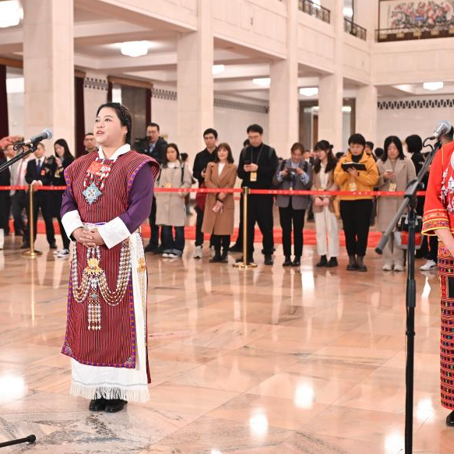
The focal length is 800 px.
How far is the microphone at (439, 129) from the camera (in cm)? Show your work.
Opposite edges: (447, 120), (434, 139)
True size parallel to the image plane ≈ 8.3 cm
Size in pixels = √((447 − 434)² + (139 − 120)²) = 23 px
Depth = focal length × true size ÷ size in pixels = 800 × 8.3 ÷ 23 = 288.7 cm
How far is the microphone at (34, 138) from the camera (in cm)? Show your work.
Opposite edges: (17, 144), (52, 131)
True size parallel to the image plane ≈ 16.1 cm
Size in pixels = √((52 − 17)² + (144 − 131)²) = 37 px
Depth = focal length × true size ÷ size in pixels = 800 × 16.1 ÷ 37 = 348.1 cm
